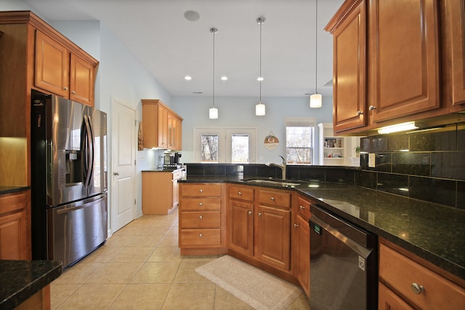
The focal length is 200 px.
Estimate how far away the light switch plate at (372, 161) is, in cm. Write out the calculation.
Endpoints: (371, 153), (371, 167)
Physical size ≈ 12.8 cm
Size in the image = 167 - 153 = 14 px
Distance from the camera = focal length · physical size / size in the image = 200 · 12.8 / 14 = 182.9 cm
